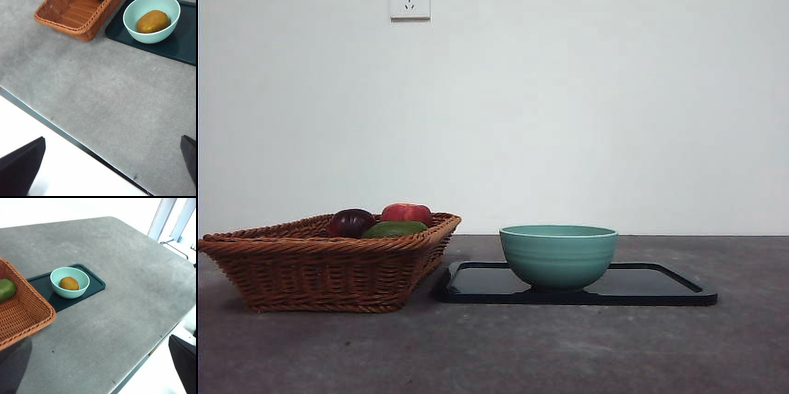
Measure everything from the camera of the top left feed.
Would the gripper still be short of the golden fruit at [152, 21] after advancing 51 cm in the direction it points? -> No
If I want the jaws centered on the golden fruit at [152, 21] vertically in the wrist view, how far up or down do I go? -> Up by 8.1 cm
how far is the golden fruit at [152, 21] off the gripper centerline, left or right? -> Right by 8.5 cm
